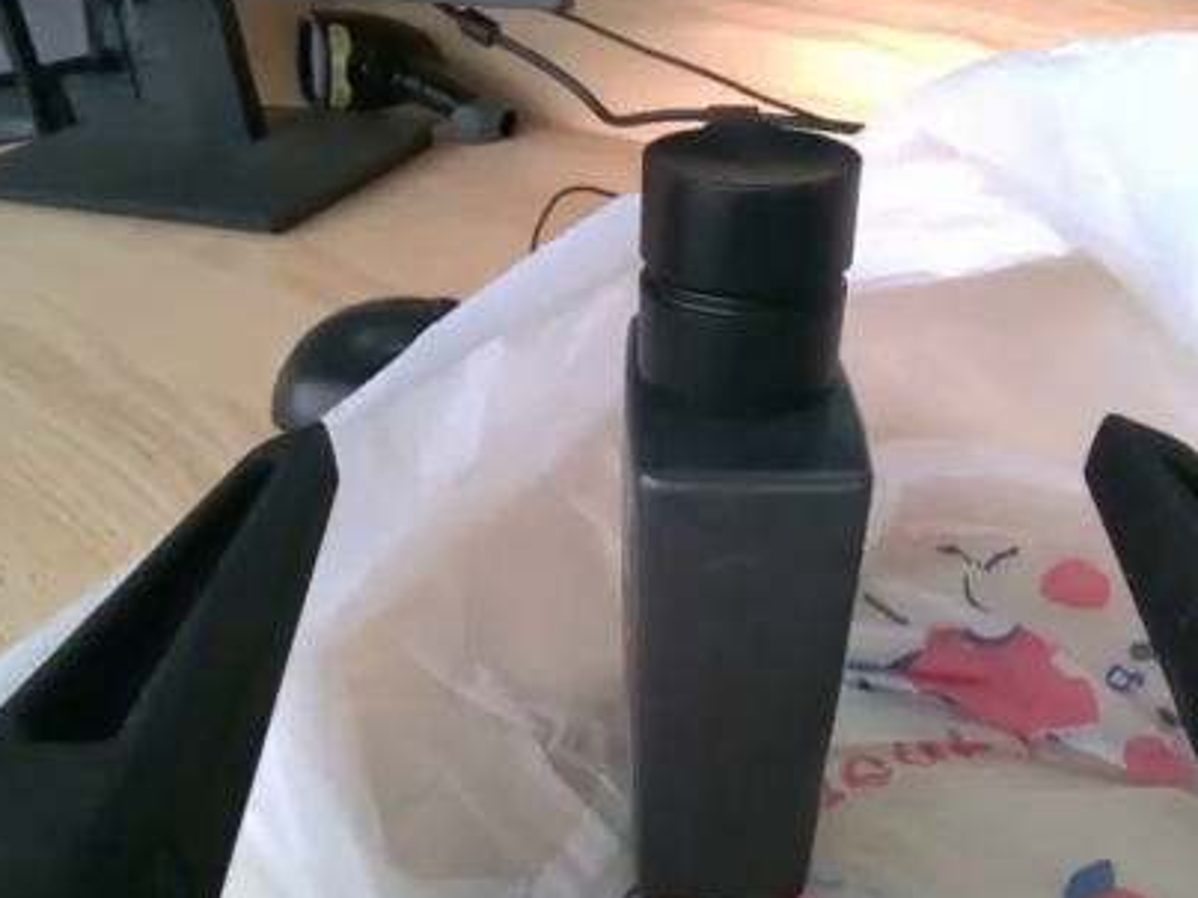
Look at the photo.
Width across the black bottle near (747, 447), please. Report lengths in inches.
1.3 in.

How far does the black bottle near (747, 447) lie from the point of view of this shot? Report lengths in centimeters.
14.0 cm.

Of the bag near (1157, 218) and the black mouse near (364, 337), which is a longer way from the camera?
The black mouse.

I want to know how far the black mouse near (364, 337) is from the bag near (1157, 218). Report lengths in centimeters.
23.1 cm.

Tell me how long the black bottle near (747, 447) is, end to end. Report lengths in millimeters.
136 mm.

